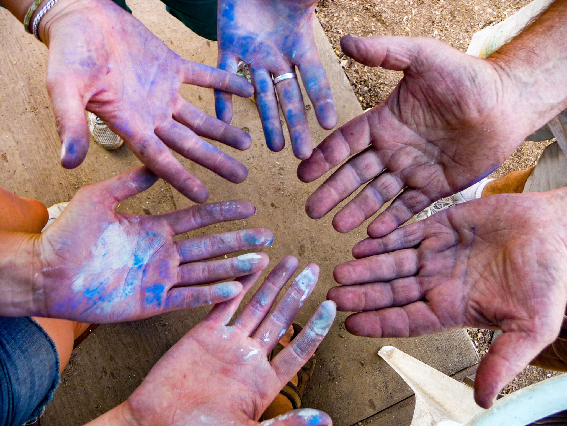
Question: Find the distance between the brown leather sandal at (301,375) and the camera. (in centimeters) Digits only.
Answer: 65.7

